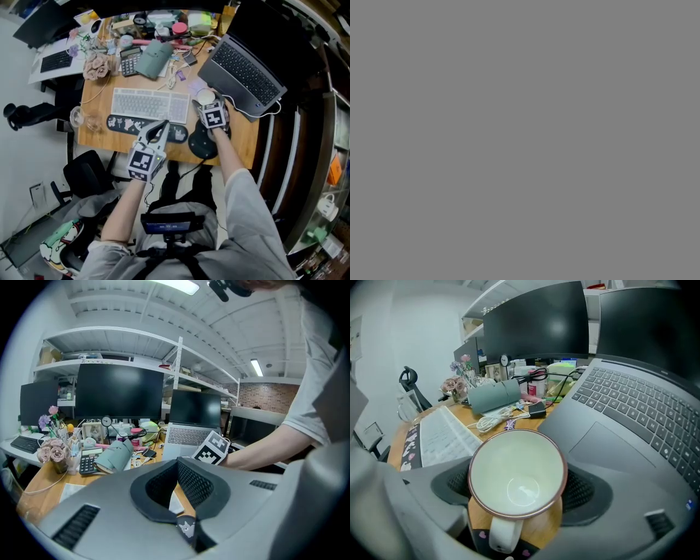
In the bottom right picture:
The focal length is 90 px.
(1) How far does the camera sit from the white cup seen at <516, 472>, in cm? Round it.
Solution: About 9 cm.
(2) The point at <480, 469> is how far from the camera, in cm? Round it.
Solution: About 8 cm.
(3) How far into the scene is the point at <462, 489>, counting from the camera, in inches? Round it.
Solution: About 3 in.
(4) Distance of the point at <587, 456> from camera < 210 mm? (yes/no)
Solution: Yes.
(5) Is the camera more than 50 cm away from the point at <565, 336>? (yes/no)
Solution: No.
